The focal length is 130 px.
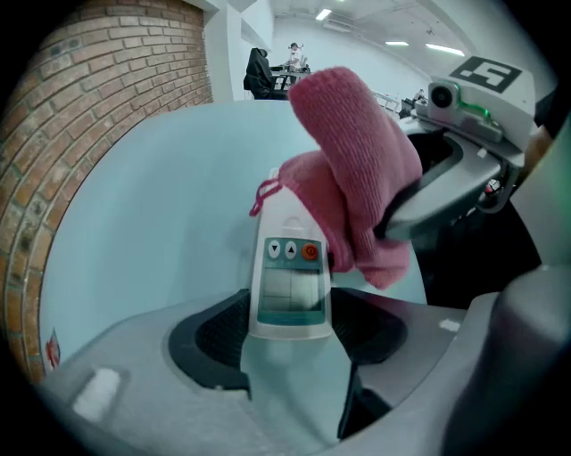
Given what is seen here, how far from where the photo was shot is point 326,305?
0.285 ft

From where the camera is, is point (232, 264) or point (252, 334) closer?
point (252, 334)

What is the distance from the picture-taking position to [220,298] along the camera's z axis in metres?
0.095

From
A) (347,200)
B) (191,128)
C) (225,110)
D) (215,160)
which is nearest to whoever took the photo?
(347,200)

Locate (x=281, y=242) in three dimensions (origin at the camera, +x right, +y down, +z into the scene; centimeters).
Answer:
(-0.6, 1.5, 10.5)

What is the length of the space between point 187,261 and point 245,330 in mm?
81

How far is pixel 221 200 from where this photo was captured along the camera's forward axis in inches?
5.57

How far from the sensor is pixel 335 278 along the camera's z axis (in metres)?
0.113

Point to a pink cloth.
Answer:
(357, 183)

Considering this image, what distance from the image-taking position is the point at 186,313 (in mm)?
78

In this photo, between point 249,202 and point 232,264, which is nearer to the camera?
point 232,264

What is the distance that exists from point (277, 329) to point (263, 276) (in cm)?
3.8

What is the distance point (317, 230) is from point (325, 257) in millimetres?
24

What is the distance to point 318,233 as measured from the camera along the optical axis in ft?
0.361

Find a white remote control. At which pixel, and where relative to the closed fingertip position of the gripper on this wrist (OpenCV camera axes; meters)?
[287,277], offset (-0.009, -0.014, -0.015)

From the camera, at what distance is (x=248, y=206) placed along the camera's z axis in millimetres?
141

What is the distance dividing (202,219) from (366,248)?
0.153 metres

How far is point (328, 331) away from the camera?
7.8 centimetres

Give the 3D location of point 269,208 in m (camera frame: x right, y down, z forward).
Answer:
(-0.017, -0.014, 0.120)
